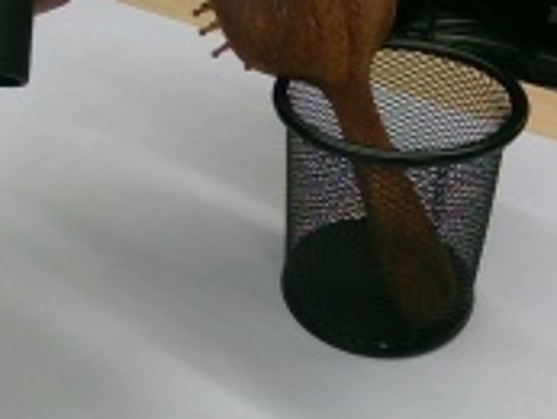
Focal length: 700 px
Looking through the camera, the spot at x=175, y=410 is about 26 cm away.
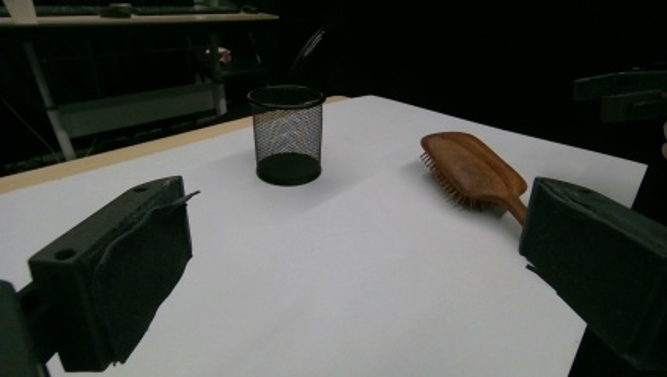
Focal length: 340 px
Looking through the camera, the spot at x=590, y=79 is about 39 cm away.
